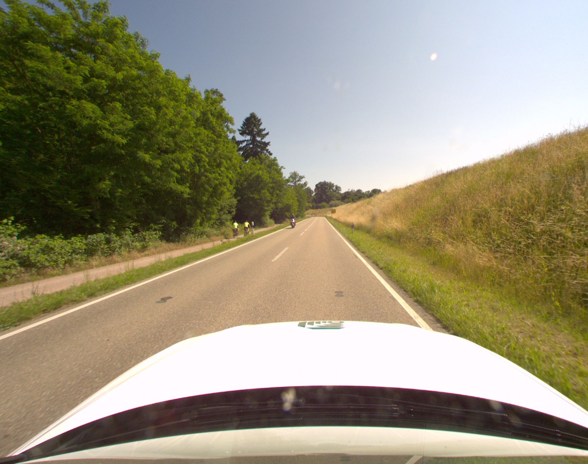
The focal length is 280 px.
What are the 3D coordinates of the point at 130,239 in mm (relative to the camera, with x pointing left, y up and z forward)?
(8177, -304, 15199)

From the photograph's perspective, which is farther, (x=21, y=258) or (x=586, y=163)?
(x=21, y=258)

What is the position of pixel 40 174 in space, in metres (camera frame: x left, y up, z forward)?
(12.33, 2.85, 14.88)

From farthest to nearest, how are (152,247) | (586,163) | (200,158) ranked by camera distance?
(200,158), (152,247), (586,163)

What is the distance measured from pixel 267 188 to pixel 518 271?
4398 cm

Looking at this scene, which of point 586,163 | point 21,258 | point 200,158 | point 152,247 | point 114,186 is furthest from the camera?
point 200,158

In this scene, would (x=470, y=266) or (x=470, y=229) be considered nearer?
(x=470, y=266)

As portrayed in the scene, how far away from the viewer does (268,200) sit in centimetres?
4822

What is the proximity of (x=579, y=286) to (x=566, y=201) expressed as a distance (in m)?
3.00

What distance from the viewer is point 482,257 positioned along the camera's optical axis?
6.47m

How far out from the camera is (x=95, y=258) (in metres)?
13.5

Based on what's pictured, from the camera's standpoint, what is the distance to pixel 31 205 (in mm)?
13246

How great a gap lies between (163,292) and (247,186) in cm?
4075

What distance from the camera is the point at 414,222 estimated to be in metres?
14.4

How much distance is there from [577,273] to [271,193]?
150ft

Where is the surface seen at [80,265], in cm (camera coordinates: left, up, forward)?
(863, -132, 1251)

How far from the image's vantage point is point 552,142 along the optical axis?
1027 centimetres

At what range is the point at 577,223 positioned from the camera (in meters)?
4.62

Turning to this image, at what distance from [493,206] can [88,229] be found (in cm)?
1807

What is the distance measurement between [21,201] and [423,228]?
56.5 feet

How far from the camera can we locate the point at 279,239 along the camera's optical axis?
17889 mm

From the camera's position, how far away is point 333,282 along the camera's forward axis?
21.1 ft

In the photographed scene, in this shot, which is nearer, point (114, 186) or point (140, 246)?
point (114, 186)
